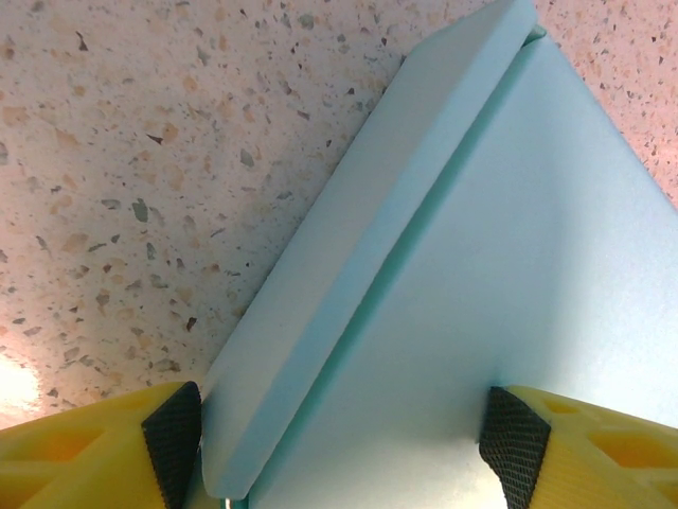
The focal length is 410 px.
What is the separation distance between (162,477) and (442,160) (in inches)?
3.03

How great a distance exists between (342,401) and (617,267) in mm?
73

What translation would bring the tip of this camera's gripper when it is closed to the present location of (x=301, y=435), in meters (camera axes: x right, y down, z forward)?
(-0.008, -0.001, -0.018)

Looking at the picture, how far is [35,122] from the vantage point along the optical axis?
0.263 feet

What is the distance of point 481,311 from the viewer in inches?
3.33

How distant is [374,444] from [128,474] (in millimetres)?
44

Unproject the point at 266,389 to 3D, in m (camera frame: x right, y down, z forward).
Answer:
(-0.012, 0.023, 0.070)

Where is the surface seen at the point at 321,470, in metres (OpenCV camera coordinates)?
(-0.003, 0.041, 0.079)

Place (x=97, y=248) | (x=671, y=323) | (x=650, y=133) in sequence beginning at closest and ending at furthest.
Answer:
1. (x=97, y=248)
2. (x=671, y=323)
3. (x=650, y=133)

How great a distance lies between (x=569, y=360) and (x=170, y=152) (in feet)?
0.345

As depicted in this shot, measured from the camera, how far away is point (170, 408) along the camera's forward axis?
78mm

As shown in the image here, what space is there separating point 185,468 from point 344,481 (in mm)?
34

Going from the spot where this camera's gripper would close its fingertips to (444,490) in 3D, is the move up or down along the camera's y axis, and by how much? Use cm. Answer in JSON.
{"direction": "down", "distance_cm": 2.0}

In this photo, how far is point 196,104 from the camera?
0.298 ft

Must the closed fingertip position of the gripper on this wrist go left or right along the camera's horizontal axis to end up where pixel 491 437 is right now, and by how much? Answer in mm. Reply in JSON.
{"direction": "right", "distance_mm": 33}

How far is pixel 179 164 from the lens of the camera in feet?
0.303

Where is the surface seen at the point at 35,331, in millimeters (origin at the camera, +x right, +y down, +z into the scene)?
(-66, 17, 88)

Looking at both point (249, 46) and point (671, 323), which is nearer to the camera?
point (249, 46)

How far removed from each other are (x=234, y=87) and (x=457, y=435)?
0.092 m

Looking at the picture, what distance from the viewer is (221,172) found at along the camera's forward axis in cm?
9.6

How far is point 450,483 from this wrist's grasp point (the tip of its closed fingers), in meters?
0.030

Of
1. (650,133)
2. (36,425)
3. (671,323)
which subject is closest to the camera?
(36,425)

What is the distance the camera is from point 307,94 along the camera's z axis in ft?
0.328

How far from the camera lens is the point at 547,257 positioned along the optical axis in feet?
0.288

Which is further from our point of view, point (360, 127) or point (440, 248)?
point (360, 127)

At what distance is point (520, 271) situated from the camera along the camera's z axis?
0.282ft
